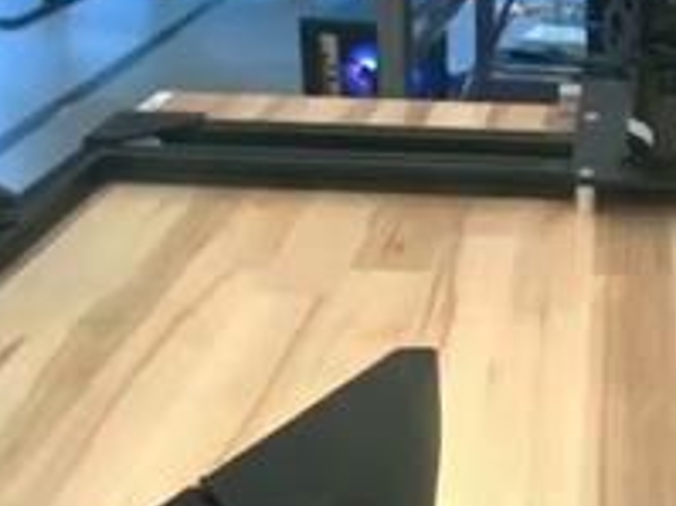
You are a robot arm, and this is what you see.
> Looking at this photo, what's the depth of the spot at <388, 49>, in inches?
84.4 inches.
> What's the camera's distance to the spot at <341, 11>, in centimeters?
273.5 centimeters.
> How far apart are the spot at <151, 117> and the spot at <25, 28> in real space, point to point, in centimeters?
372.4 centimeters.
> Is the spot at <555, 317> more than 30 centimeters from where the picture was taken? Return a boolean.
True
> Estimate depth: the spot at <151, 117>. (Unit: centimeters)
80.9 centimeters.
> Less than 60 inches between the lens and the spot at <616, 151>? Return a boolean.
True
